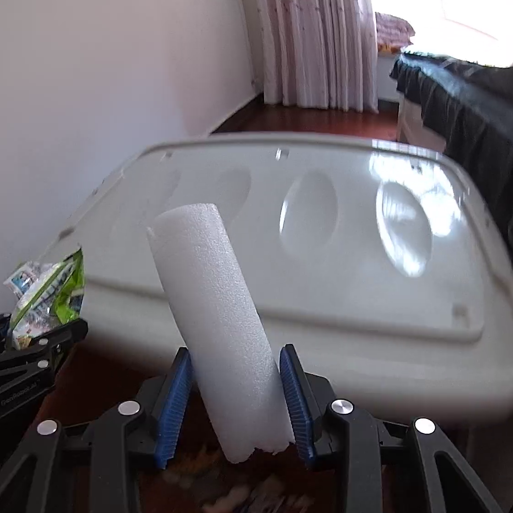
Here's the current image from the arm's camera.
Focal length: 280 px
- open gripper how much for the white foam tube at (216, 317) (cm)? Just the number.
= 3.3
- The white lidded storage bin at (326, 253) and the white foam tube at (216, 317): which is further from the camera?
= white lidded storage bin
